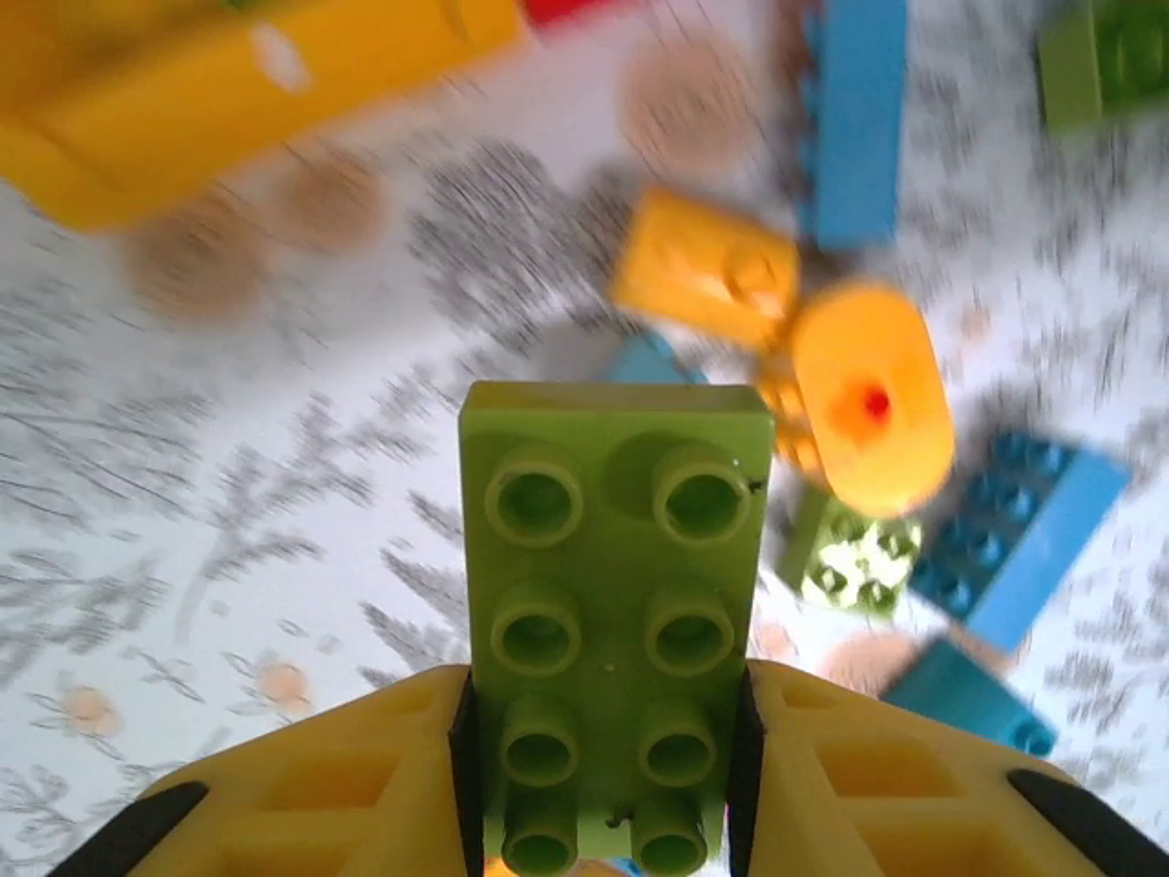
The camera's distance to the long blue brick at (1042, 497) comes out to 20 centimeters.
The depth of the green brick at (614, 497) is 7 centimeters.
